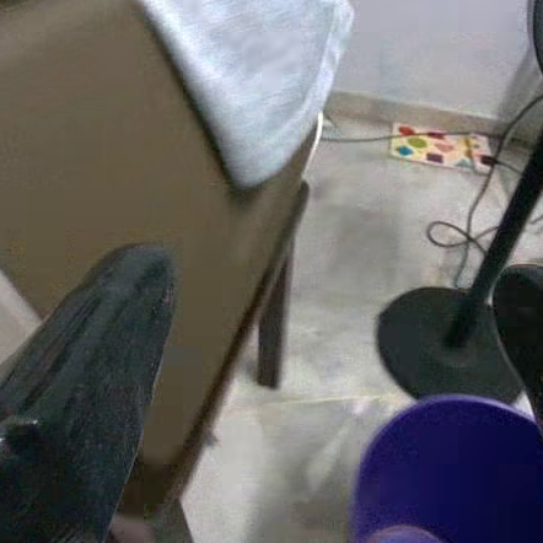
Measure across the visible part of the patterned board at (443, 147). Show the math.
Real size ~ 28.4 cm
Edges: (393, 138), (491, 156)
Size in the image = sqrt((491 - 393)**2 + (156 - 138)**2) = 100 px
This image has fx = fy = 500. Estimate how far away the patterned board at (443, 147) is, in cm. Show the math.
Distance = focal length * real size / size in the image = 500 * 28.4 / 100 = 142.0 cm
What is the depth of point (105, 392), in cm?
6.8
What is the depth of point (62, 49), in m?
0.175
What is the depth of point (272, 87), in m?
0.269
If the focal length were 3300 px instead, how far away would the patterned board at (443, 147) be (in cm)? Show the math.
Distance = focal length * real size / size in the image = 3300 * 28.4 / 100 = 937.2 cm
